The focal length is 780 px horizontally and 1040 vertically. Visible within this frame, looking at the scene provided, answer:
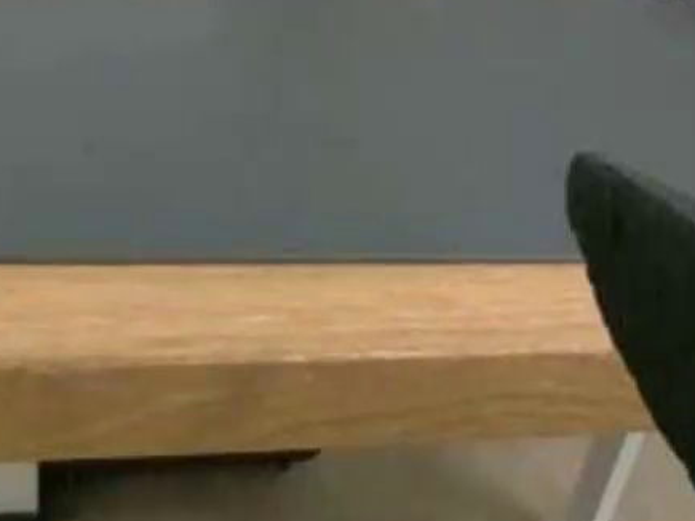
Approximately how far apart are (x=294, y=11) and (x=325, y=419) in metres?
0.21

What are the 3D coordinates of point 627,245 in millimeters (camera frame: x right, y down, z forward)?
(39, -2, 121)

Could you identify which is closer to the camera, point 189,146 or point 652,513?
point 189,146

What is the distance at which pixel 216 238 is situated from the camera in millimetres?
227

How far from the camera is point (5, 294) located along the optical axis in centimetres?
19.1

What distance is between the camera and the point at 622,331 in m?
0.12

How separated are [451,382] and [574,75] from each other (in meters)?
0.19

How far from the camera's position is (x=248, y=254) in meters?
0.22

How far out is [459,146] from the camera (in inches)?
11.79

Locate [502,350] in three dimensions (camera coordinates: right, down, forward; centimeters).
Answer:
(3.9, 1.7, 21.9)

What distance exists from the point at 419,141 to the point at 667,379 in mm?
188

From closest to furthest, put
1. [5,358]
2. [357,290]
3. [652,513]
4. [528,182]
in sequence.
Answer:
[5,358] → [357,290] → [528,182] → [652,513]

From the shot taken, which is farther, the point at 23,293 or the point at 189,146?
the point at 189,146

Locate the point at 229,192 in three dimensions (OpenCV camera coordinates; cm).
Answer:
(-3.8, -1.6, 24.6)

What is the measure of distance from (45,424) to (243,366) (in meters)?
0.05

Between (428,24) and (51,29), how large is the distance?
0.18m

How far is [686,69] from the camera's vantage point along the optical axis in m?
0.40

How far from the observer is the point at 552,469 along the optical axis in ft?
4.80

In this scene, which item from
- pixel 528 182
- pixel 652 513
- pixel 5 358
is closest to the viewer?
pixel 5 358

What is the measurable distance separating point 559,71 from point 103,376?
259 millimetres

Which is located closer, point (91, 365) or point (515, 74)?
point (91, 365)

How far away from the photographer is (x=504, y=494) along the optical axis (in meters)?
1.39

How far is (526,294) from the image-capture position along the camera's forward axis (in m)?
0.24
